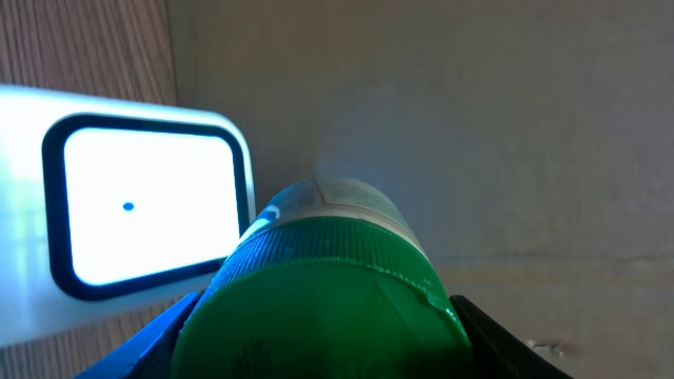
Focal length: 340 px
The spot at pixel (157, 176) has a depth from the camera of 153 millimeters.
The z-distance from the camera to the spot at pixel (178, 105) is 260 millimeters.
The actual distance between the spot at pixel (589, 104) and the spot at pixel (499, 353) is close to 144 millimeters.
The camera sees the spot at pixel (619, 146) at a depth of 150 millimeters.
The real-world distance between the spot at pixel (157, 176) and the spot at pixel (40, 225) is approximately 45 millimeters.
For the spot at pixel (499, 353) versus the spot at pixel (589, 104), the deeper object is the spot at pixel (589, 104).
